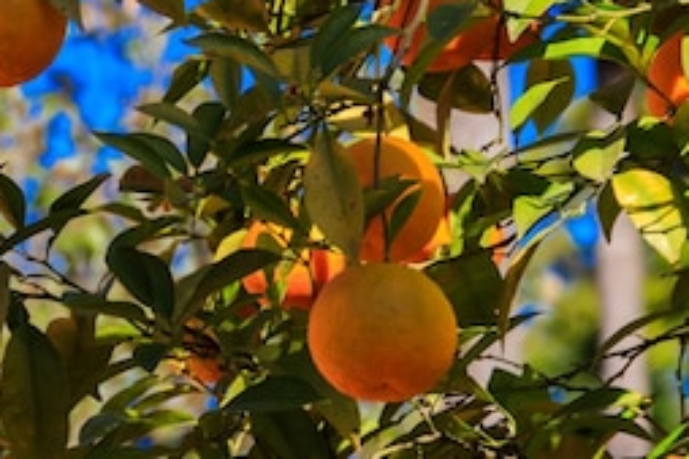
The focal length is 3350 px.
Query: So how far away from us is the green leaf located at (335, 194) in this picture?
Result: 1.52m.
